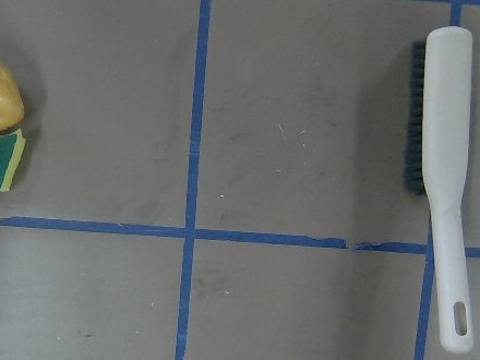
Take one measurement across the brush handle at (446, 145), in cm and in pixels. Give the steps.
Actual size ~ 26.5 cm
Opposite edges: (446, 27), (448, 349)
Apparent size = sqrt((448 - 446)**2 + (349 - 27)**2) = 322 px
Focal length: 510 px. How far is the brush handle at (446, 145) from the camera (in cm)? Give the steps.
Distance = focal length * actual size / apparent size = 510 * 26.5 / 322 = 42.0 cm
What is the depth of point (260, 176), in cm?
48.4
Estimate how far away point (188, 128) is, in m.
0.481
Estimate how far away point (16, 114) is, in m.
0.458
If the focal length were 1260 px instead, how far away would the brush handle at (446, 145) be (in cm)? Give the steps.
Distance = focal length * actual size / apparent size = 1260 * 26.5 / 322 = 103.7 cm
